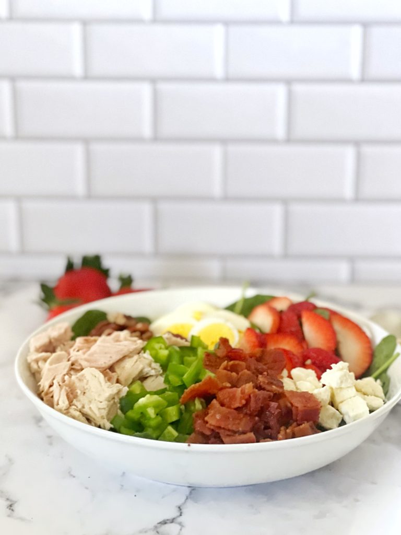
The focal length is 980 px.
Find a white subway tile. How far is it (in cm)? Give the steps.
Position in the image: (83, 109)
Edges: (17, 108), (150, 110)
Apparent size = sqrt((150 - 17)^2 + (110 - 108)^2) = 133 px
True size: about 12.5 cm
Distance = focal length * true size / apparent size = 980 * 12.5 / 133 = 92.1 cm
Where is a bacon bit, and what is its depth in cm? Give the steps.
Position in the image: (227, 418)
Edges: (207, 413), (252, 426)
Apparent size = sqrt((252 - 207)^2 + (426 - 413)^2) = 47 px
True size: about 2.9 cm
Distance = focal length * true size / apparent size = 980 * 2.9 / 47 = 60.5 cm
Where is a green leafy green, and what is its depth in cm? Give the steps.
Position in the image: (248, 304)
Edges: (226, 310), (273, 295)
Apparent size = sqrt((273 - 226)^2 + (310 - 295)^2) = 49 px
True size: about 4.1 cm
Distance = focal length * true size / apparent size = 980 * 4.1 / 49 = 82.0 cm
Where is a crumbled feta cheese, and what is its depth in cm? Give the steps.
Position in the image: (338, 376)
Edges: (321, 378), (354, 375)
Apparent size = sqrt((354 - 321)^2 + (378 - 375)^2) = 33 px
True size: about 2.2 cm
Distance = focal length * true size / apparent size = 980 * 2.2 / 33 = 65.3 cm
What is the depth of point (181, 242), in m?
0.964
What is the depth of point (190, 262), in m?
0.974
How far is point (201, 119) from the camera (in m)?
0.924
